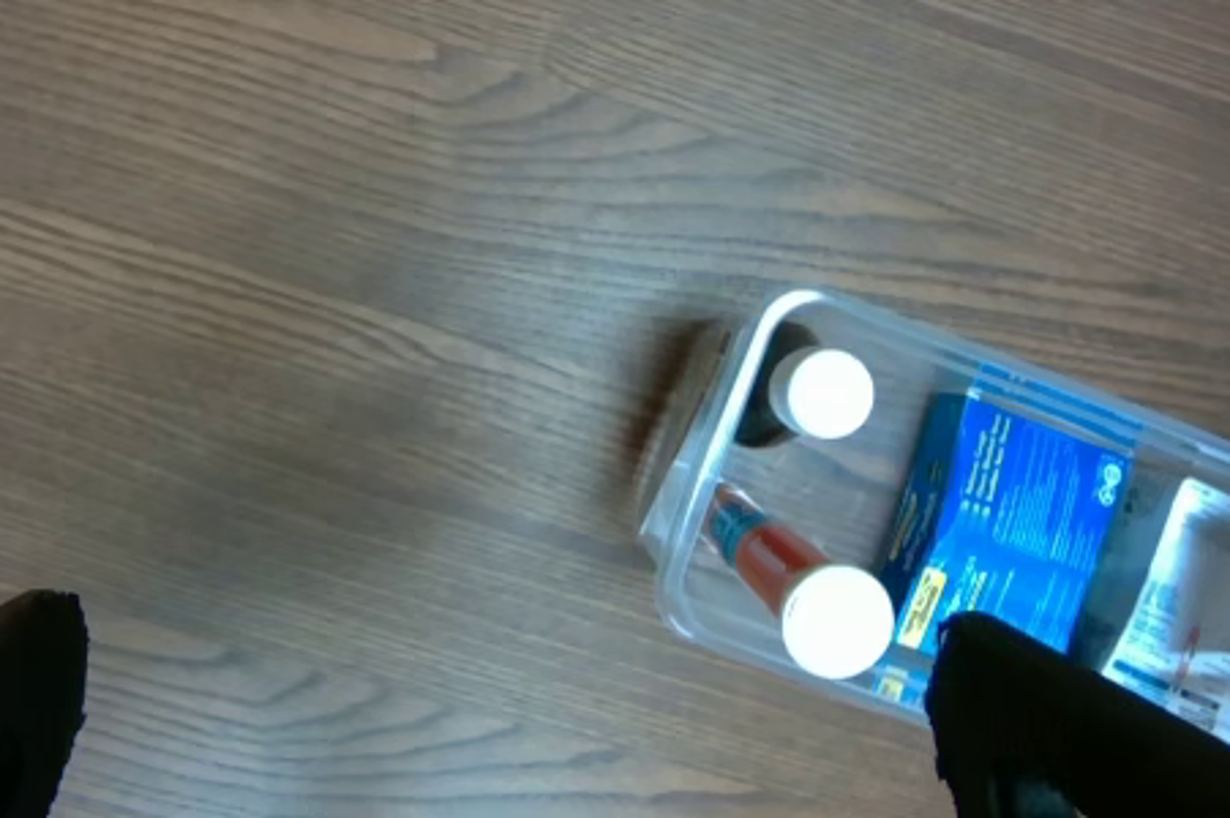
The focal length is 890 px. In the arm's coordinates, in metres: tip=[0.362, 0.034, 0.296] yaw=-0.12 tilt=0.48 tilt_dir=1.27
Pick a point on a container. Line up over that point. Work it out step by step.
Container: at (825, 481)
Where the gripper would land: (438, 412)
Gap right in the image: about 0.179 m
Gap up in the image: about -0.031 m
Image right, in the arm's axes = (cos(yaw), sin(yaw)) = (cos(-0.12), sin(-0.12)) = (0.993, -0.120)
Image up, in the arm's axes = (-sin(yaw), cos(yaw)) = (0.120, 0.993)
Move = gap right * image right + gap up * image up = 0.179 * (0.993, -0.120) + (-0.031) * (0.120, 0.993) = (0.174, -0.052) m
Goal = tip + move = (0.362, 0.034) + (0.174, -0.052) = (0.536, -0.018) m
Length of the move = sqrt(0.174^2 + (-0.052)^2) = 0.182 m
Lined up before the move (within 0.02 m)? 0.182 >= 0.02, so no
